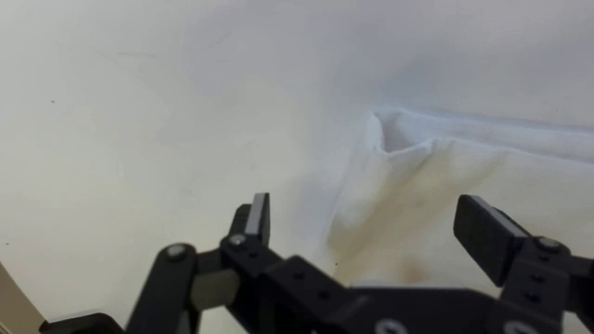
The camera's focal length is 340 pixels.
Can you tell how far the towel at pixel (436, 228) is from the camera? (Unit: mm)
Don't guess: give "absent" if it isn't shown.
Answer: The towel at pixel (436, 228) sits about 212 mm away.
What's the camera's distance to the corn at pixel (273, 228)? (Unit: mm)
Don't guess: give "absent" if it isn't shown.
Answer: absent
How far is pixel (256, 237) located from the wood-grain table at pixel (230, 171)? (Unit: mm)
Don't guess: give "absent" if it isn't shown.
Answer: absent
Please compute the straight-line distance between pixel (515, 60) and pixel (332, 298). (Unit: mm)
Answer: Close to 155 mm.
what depth is pixel (294, 36) at
(Unit: mm)
Answer: Depth: 177 mm.
